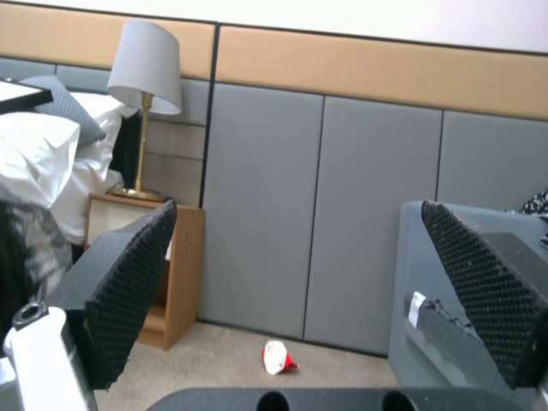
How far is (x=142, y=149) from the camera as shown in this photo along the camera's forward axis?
1.239 m

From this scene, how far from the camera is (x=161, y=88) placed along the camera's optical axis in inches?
45.84

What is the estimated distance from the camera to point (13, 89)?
0.914 meters

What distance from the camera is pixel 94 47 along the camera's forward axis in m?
1.401

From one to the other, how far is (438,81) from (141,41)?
4.203 ft

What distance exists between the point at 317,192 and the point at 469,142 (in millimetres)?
674

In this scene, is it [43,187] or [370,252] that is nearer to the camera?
[43,187]

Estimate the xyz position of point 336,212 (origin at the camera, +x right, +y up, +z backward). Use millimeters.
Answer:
(287, -23, -1277)

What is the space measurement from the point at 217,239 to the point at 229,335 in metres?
0.342

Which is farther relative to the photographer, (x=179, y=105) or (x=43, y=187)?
(x=179, y=105)

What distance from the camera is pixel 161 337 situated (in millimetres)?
1106

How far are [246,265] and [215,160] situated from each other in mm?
412

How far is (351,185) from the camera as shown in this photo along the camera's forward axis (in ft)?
4.152

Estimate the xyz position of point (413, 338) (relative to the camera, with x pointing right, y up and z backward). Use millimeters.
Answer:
(448, -320, -886)

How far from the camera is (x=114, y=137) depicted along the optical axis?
1.270m

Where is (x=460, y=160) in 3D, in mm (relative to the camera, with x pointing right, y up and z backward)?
(812, 147, -1199)

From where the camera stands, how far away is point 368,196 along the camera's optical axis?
4.117ft

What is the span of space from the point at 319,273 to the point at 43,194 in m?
1.048

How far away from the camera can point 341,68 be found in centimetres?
127.1

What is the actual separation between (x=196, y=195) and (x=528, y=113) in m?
1.501

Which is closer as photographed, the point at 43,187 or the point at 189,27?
the point at 43,187
